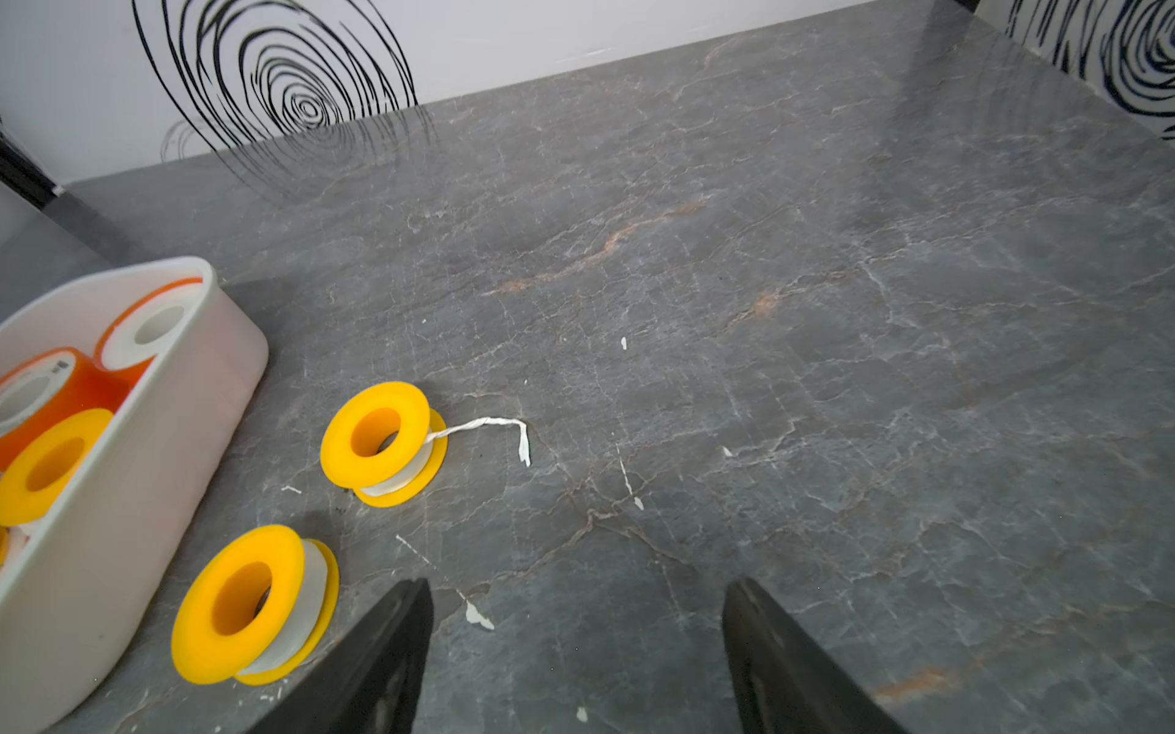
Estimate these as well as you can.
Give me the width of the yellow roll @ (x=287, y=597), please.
61 millimetres

